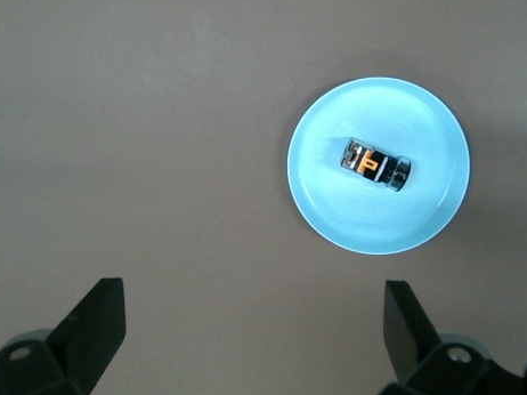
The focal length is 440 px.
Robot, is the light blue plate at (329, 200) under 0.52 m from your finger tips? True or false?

True

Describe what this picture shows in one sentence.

A small black and orange object with a clear end sits on a round light blue plate on a plain greyish surface, with two black gripper fingers at the bottom of the view.

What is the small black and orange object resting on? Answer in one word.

Plate

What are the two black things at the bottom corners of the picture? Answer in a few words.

Gripper fingers

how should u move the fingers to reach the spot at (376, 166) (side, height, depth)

0.104 m to the right / 0.010 m up / 0.276 m forward

